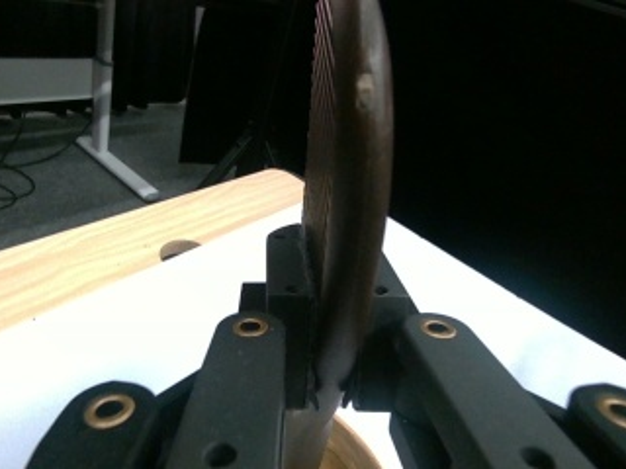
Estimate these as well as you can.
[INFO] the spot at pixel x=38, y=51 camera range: 1.457 m
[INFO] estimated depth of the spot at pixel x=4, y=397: 0.224 m
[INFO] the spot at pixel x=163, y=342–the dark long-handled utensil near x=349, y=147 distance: 0.269 m
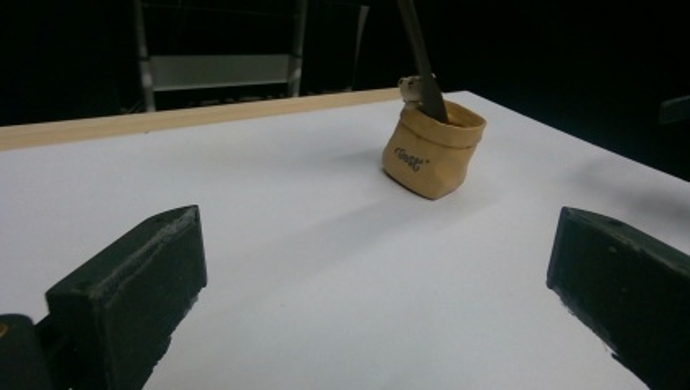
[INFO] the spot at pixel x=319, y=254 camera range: 0.261 m
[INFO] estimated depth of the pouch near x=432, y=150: 0.317 m
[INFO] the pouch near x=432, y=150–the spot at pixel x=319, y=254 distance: 0.140 m
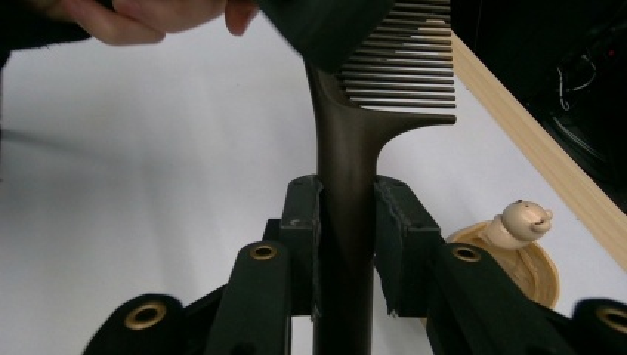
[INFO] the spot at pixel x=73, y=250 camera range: 0.240 m
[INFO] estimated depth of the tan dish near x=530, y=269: 0.222 m
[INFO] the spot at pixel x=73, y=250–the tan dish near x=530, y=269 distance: 0.332 m
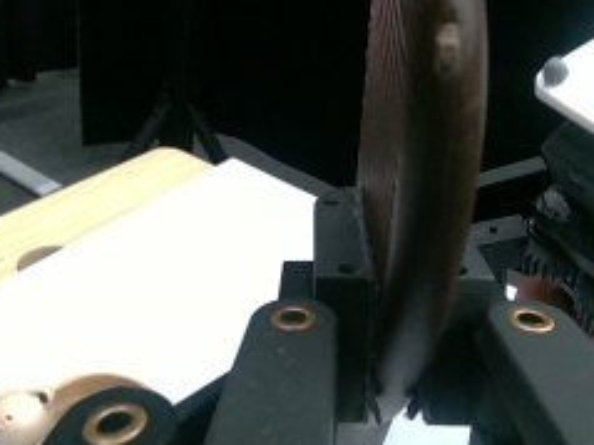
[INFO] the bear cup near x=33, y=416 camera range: 0.240 m
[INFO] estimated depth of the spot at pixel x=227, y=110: 1.688 m
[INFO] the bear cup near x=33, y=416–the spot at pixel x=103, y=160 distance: 1.727 m
